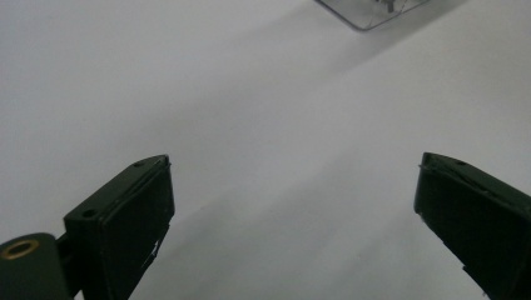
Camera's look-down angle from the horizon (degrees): 59
